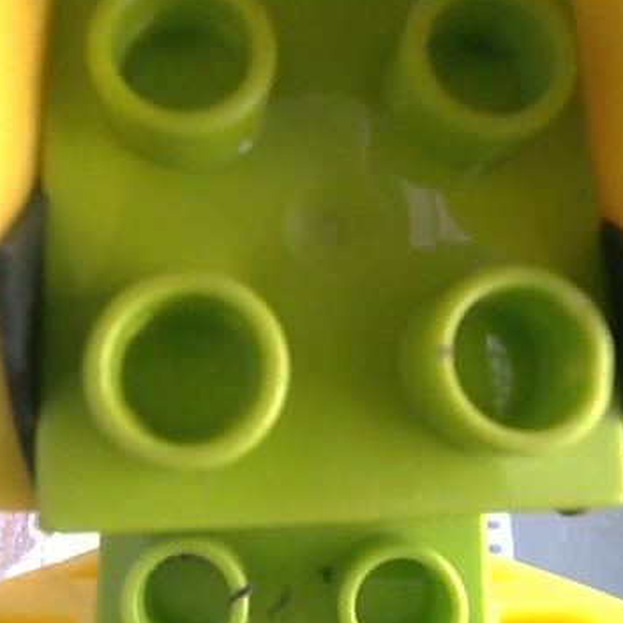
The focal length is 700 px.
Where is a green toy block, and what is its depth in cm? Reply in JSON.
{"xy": [323, 302], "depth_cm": 3.8}
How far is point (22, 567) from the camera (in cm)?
18.6
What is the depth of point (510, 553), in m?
0.335
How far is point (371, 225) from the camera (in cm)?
3.9
